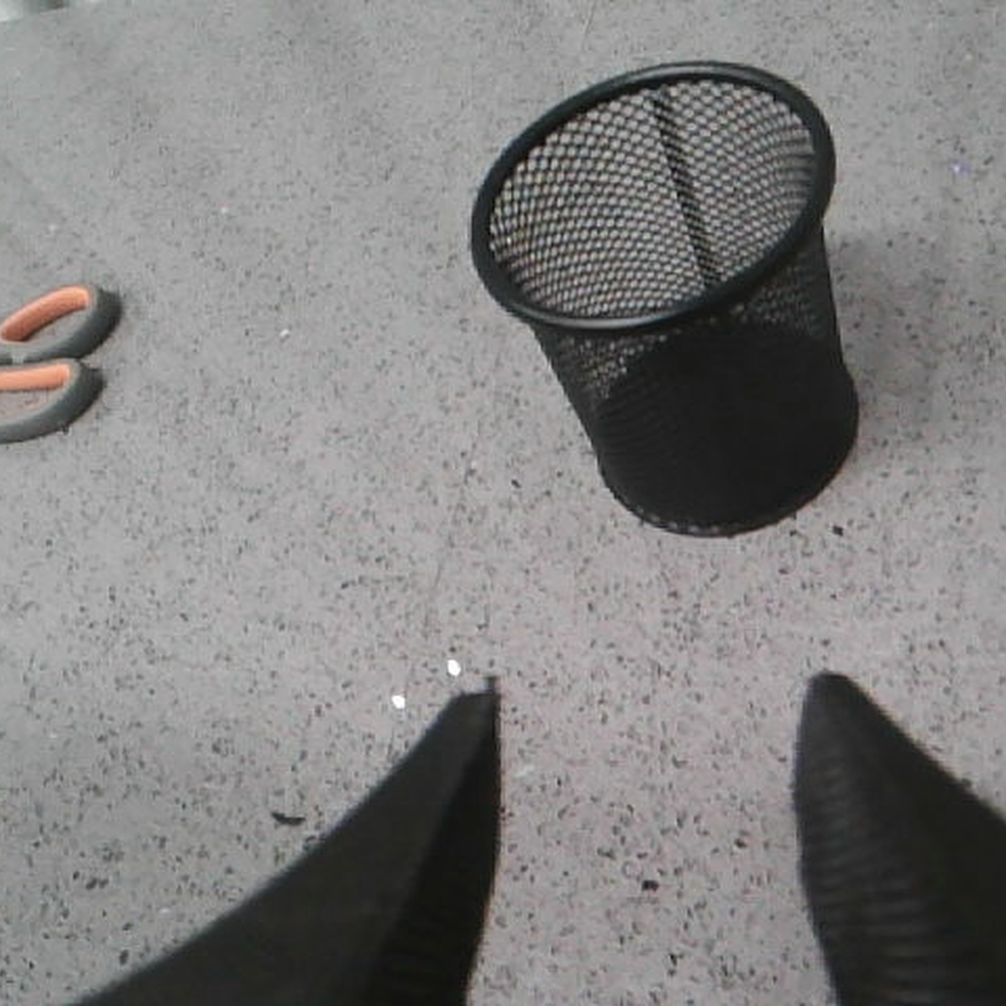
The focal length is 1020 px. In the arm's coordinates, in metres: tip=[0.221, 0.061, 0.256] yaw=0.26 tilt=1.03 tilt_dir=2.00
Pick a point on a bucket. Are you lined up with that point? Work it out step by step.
Bucket: at (686, 315)
Going straight down, the gripper lands at: (839, 994)
Offset right in the picture ≈ -0.002 m
Offset up in the picture ≈ 0.114 m
Picture right, in the arm's axes = (cos(yaw), sin(yaw)) = (cos(0.26), sin(0.26)) = (0.966, 0.257)
Picture up, in the arm's axes = (-sin(yaw), cos(yaw)) = (-0.257, 0.966)
Move = offset right × picture right + offset up × picture up = -0.002 × (0.966, 0.257) + 0.114 × (-0.257, 0.966) = (-0.031, 0.110) m
New position = tip + move = (0.221, 0.061) + (-0.031, 0.110) = (0.190, 0.171) m
Length of the move = √((-0.031)² + 0.110²) = 0.114 m
Lined up (within 0.02 m)? 0.114 ≥ 0.02, so no
